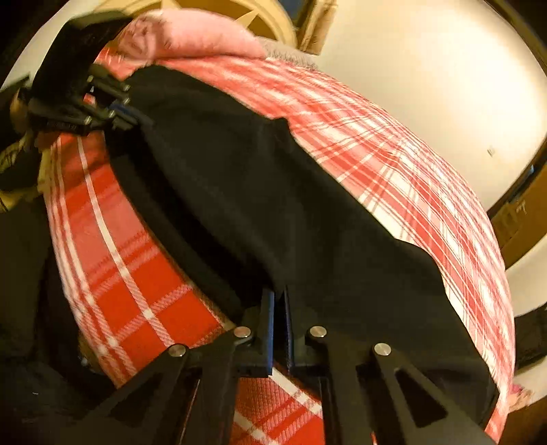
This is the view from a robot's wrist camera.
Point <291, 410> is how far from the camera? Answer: Estimated at 102 millimeters.
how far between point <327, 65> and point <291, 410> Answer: I get 2181 millimeters.
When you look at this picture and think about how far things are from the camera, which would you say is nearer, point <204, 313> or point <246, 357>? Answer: That's point <246, 357>.
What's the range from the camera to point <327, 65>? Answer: That's 1421 millimeters.
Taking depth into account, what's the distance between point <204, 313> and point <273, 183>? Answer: It comes to 130 millimeters.
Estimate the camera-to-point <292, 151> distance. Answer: Estimated at 231 millimeters.
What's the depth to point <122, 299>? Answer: Depth: 110 millimeters.
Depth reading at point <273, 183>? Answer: The depth is 195 millimeters.
